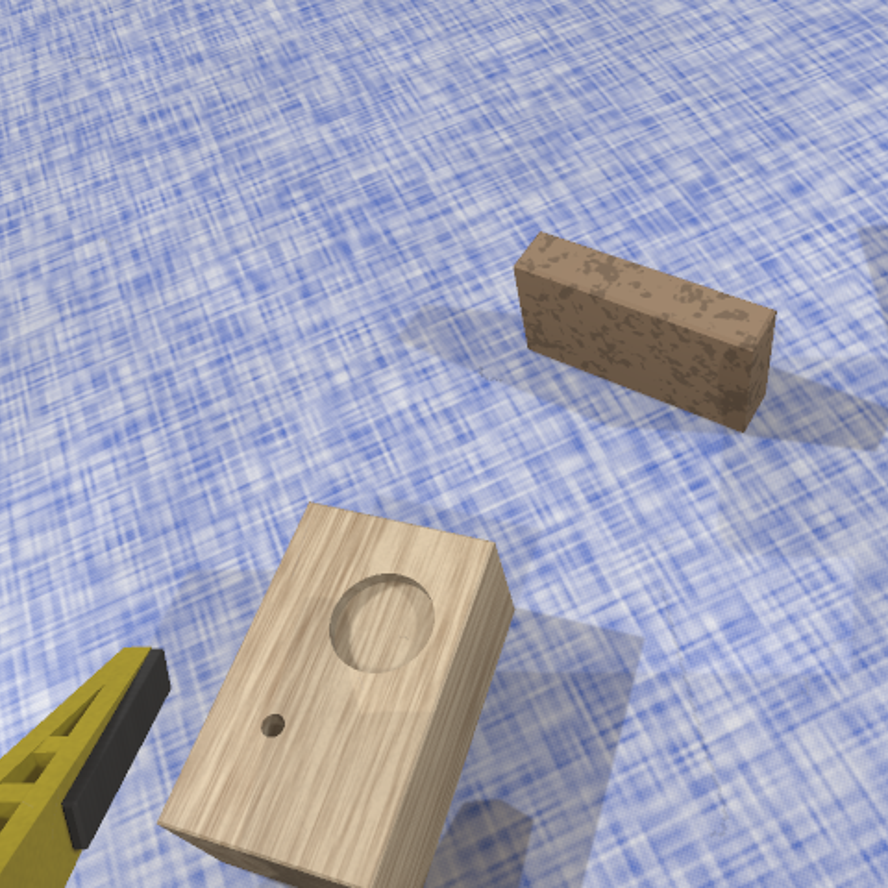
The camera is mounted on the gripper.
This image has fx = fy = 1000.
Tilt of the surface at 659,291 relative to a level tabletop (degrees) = 0
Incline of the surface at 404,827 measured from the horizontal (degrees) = 90
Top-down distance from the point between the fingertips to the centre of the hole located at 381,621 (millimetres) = 39
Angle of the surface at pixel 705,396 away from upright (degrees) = 0
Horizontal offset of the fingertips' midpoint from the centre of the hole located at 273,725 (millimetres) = 50
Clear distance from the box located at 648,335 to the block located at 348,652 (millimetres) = 62
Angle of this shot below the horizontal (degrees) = 54
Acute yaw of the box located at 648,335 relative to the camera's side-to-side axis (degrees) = 33
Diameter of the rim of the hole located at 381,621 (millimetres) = 20
